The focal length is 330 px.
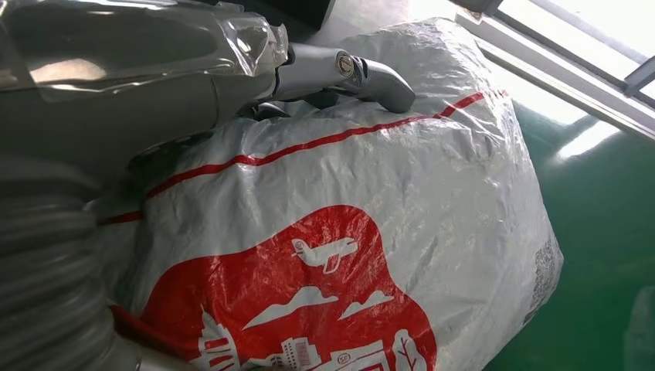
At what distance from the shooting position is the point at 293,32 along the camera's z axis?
290 mm
